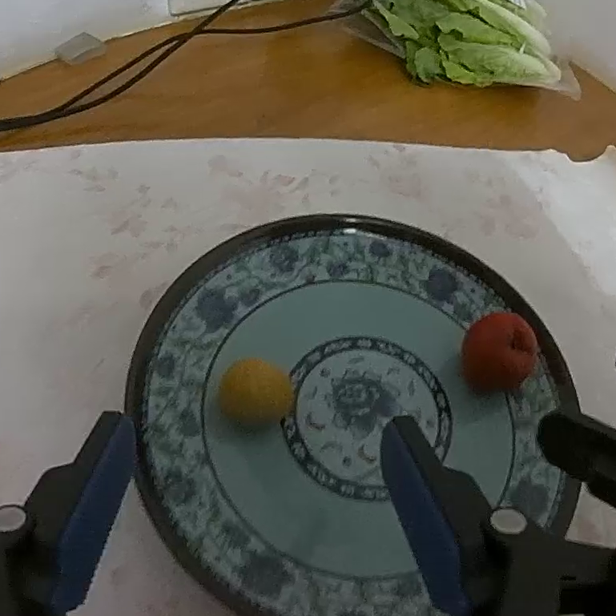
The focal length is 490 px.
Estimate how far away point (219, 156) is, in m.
0.272
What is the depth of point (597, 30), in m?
0.423
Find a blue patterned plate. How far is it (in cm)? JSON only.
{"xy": [281, 517], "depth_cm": 15.1}
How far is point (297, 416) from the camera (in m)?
0.173
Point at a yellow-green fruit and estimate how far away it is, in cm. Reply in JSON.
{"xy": [255, 393], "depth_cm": 15.8}
